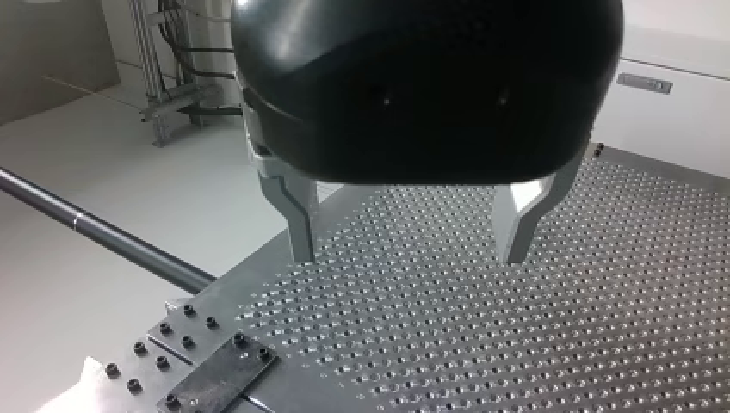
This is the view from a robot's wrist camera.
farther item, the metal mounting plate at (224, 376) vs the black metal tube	The black metal tube.
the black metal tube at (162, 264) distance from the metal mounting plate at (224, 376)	22.8 centimeters.
